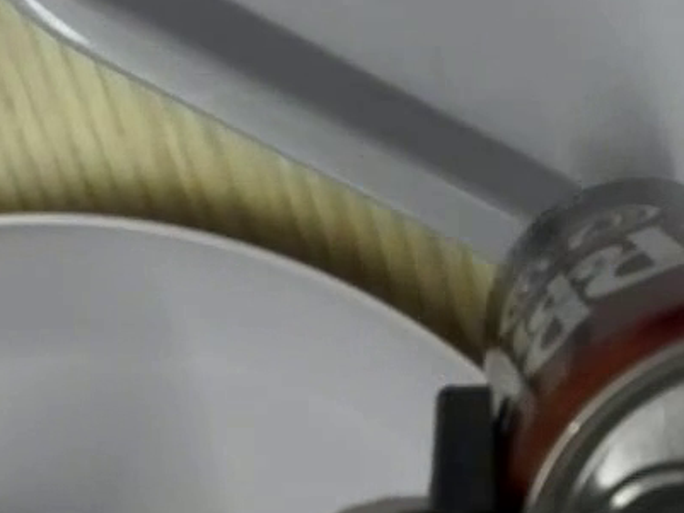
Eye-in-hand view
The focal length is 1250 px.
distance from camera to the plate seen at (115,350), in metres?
Around 0.28 m

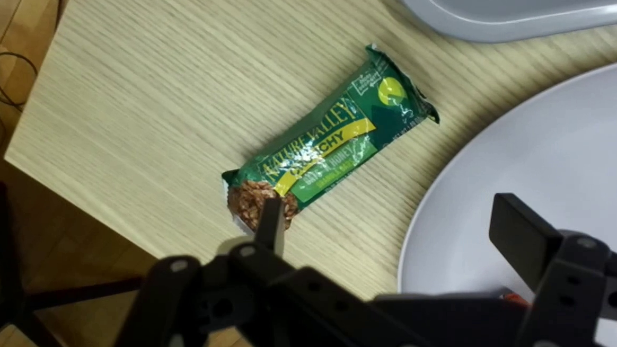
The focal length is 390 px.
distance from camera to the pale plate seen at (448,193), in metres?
Around 0.23 m

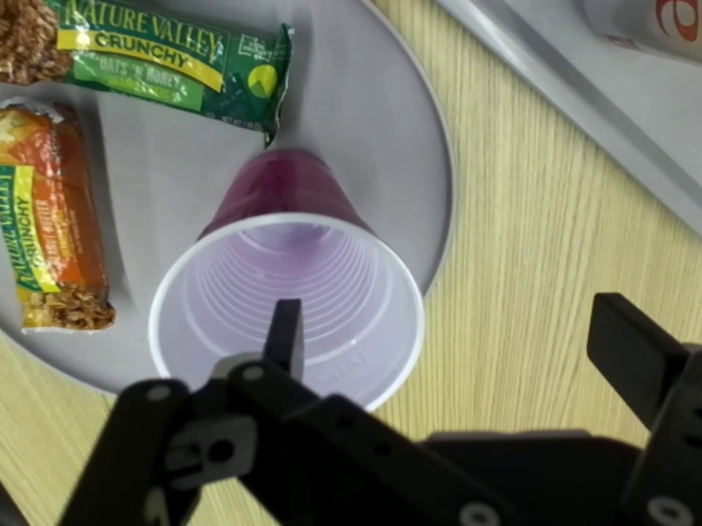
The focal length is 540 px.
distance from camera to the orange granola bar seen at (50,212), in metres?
Around 0.24 m

